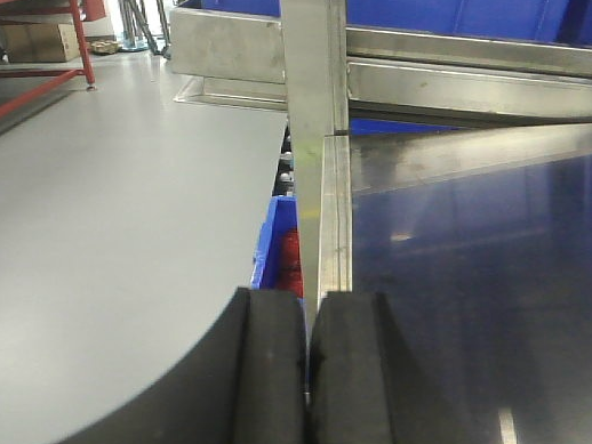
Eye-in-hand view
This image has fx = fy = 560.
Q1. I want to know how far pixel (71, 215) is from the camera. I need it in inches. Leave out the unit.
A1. 81.7

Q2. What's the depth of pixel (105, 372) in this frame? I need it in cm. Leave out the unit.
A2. 132.7

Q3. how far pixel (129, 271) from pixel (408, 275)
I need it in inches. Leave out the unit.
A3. 57.6

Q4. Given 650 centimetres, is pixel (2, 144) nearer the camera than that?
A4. Yes

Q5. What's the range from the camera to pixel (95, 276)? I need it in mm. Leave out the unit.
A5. 1691

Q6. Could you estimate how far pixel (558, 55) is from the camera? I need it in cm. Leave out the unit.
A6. 60.5

